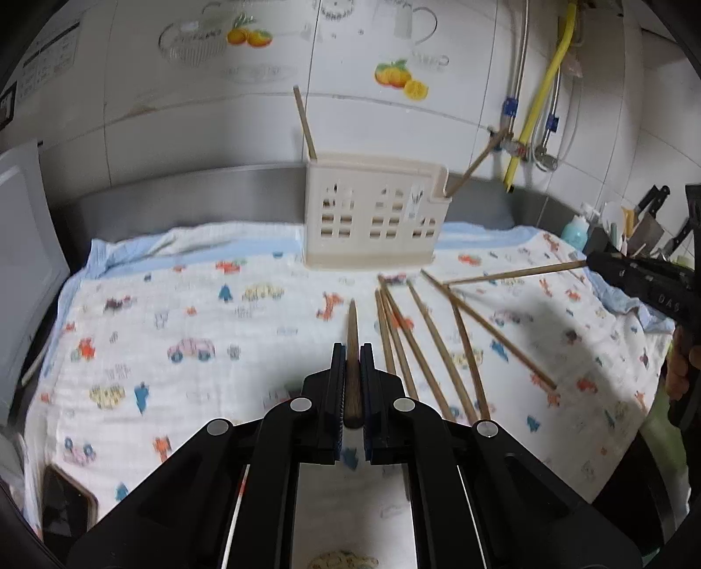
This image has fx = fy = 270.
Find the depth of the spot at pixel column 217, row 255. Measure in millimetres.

350 mm

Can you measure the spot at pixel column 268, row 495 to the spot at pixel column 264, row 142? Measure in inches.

16.3 in

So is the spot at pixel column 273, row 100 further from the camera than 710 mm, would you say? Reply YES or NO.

NO

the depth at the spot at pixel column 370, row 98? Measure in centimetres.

34.9 cm

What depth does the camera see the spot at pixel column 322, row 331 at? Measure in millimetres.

274 mm

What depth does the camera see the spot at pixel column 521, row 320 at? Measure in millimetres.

322 mm

